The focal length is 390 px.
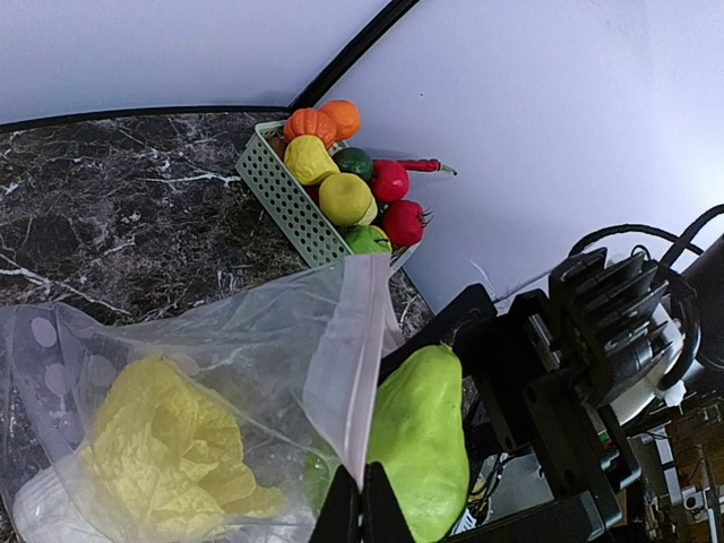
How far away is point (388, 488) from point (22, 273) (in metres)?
0.392

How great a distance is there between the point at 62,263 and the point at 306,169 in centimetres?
33.0

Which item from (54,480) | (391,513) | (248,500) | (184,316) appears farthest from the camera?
(184,316)

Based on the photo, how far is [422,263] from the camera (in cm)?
82.6

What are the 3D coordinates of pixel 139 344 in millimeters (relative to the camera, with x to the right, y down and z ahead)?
(-207, 69, 335)

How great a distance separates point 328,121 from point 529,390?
508mm

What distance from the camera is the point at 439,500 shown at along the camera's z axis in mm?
122

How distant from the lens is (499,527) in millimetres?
115

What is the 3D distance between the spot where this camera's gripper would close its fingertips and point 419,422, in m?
0.046

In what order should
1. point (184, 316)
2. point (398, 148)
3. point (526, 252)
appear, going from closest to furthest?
point (184, 316) → point (526, 252) → point (398, 148)

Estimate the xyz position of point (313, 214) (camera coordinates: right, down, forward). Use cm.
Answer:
(-5.3, -8.1, 53.1)

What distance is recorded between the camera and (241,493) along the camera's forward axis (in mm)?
186

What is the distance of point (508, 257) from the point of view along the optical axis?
0.727m

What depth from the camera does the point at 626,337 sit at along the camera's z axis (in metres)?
0.080

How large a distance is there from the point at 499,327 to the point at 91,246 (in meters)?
0.398

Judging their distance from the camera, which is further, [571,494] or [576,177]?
[576,177]

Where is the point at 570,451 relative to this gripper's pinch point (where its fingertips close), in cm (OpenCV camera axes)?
(8.1, 1.5, 2.9)

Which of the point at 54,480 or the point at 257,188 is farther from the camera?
the point at 257,188

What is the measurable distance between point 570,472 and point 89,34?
57.6cm

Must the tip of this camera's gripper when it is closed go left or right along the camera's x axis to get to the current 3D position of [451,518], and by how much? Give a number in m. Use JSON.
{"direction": "right", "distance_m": 0.035}

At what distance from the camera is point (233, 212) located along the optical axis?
1.737 feet

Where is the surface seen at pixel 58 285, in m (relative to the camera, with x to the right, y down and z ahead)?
(-0.291, 0.012, 0.308)

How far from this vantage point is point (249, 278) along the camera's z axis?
492mm

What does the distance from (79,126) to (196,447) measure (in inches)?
17.63

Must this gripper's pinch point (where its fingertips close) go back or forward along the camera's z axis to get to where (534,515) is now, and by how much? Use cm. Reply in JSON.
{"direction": "forward", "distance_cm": 2.0}

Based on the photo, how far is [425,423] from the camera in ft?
0.435

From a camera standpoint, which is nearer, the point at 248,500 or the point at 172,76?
the point at 248,500
